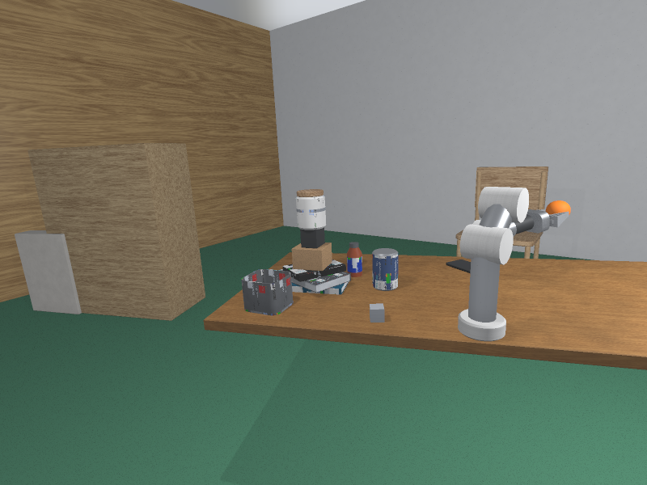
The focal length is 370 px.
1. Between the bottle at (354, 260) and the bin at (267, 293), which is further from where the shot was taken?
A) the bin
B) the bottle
B)
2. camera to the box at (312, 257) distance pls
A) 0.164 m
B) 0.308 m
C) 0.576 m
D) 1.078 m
D)
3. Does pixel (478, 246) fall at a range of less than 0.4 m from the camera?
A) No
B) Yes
A)
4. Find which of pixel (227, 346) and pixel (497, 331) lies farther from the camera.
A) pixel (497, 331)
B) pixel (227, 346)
B)
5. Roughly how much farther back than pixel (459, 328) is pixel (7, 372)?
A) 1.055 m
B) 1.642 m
A)
